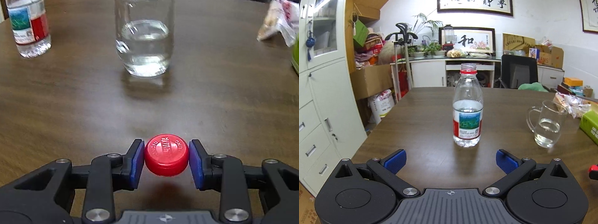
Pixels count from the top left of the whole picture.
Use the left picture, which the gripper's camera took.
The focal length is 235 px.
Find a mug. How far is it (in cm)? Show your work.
Position in the image: (145, 31)
Endpoints: (115, 31), (174, 31)
Size in pixels = 174 - 115 = 59 px
Real size ≈ 6.5 cm
Distance from the camera = focal length × real size / size in pixels = 235 × 6.5 / 59 = 25.9 cm
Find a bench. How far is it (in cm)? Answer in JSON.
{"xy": [18, 106], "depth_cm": 22.5}
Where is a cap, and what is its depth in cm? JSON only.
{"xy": [166, 154], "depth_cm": 12.2}
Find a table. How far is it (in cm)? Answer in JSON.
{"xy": [50, 100], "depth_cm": 23.5}
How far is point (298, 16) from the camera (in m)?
0.358
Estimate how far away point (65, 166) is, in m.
0.084
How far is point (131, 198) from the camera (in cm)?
15.2
